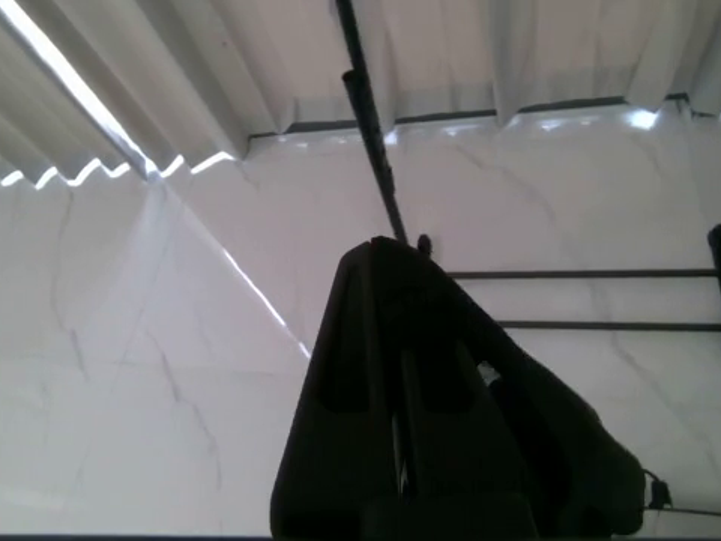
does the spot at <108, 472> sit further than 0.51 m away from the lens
yes

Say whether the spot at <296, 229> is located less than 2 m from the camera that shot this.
yes

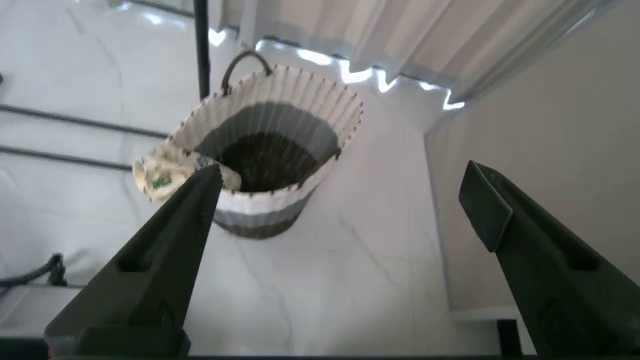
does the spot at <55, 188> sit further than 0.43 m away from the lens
yes

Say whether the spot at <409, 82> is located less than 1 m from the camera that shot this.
no

